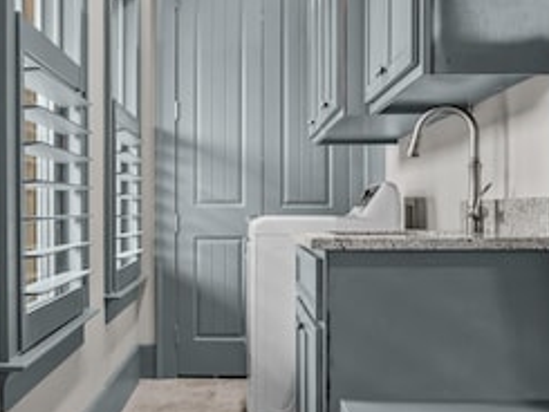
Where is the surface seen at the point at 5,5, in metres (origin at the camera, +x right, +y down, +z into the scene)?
(-0.67, -0.50, 2.07)

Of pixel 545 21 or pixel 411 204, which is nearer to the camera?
pixel 545 21

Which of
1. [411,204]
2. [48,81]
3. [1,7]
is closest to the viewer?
[1,7]

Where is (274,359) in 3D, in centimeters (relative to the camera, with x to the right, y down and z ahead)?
(-1, 67, 381)

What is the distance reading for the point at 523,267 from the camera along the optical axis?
213cm

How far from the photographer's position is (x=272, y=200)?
16.4ft

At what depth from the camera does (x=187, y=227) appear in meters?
4.99

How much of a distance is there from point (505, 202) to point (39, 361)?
1391mm

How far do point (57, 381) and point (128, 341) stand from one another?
5.62ft

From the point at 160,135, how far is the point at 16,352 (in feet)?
9.81

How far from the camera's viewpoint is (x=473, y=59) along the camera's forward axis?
7.04 feet

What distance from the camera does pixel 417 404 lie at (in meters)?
2.12

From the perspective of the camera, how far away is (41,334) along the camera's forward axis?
2436mm

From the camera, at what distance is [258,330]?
12.6 ft

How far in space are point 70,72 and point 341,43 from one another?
1.07 m

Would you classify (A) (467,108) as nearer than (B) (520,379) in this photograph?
No

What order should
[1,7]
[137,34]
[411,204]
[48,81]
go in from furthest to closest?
[137,34] > [411,204] > [48,81] > [1,7]

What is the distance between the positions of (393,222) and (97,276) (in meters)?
1.25

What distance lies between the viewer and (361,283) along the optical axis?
2.17 m

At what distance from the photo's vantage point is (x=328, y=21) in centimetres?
366

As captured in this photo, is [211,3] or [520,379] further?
[211,3]

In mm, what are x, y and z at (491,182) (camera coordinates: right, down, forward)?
(658, -75, 2678)

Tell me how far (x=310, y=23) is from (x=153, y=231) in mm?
1536
